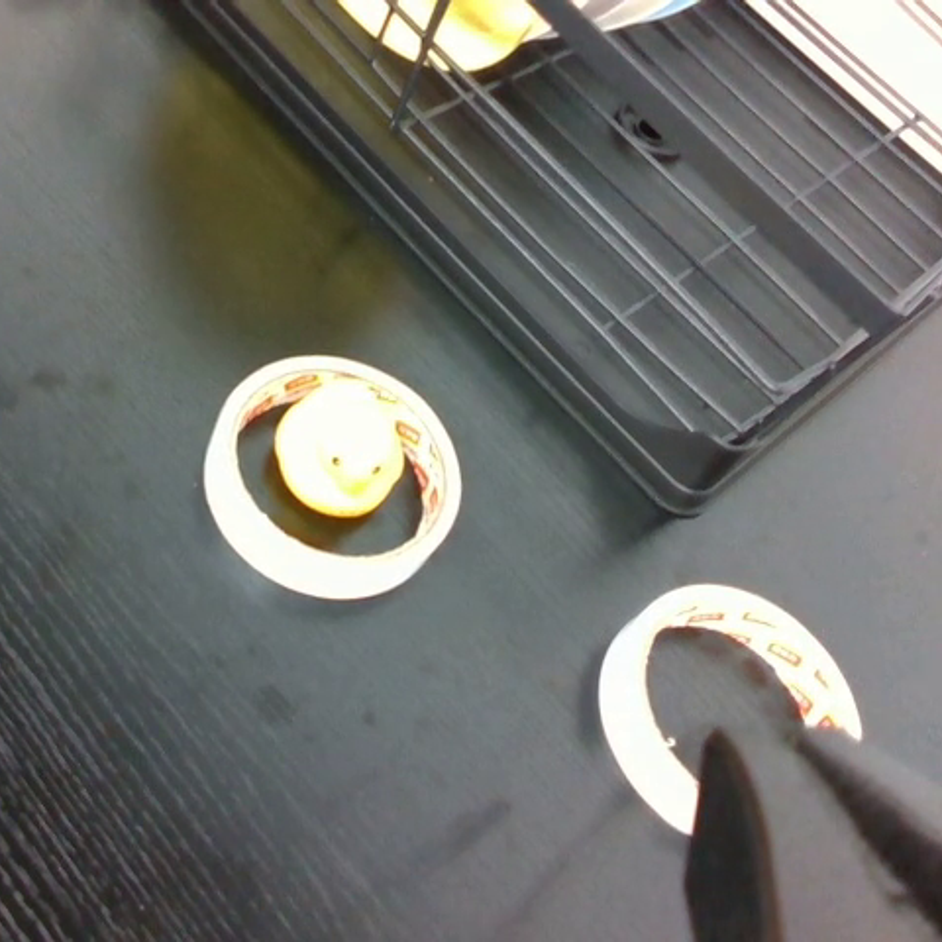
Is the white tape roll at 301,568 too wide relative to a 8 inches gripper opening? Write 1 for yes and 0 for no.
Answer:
0
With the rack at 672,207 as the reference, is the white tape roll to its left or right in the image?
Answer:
Left.
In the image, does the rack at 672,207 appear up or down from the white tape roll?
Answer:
Up.
